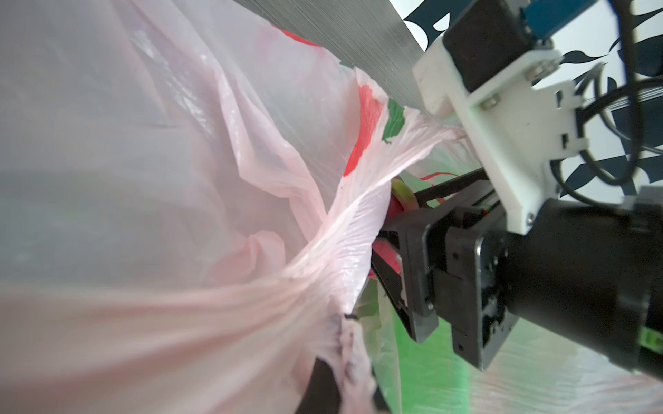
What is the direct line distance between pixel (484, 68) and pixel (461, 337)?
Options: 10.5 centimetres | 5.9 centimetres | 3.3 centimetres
10.5 centimetres
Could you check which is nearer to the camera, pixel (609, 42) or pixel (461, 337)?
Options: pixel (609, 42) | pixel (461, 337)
pixel (461, 337)
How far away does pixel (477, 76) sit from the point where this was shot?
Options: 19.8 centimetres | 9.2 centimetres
9.2 centimetres
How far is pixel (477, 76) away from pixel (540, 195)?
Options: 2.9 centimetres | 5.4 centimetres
5.4 centimetres
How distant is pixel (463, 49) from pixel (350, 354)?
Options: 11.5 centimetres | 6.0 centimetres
11.5 centimetres
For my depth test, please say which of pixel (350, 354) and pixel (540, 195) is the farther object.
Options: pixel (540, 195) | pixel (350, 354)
pixel (540, 195)
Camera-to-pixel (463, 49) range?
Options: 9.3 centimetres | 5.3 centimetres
9.3 centimetres
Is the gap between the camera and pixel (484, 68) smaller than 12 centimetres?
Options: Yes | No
Yes
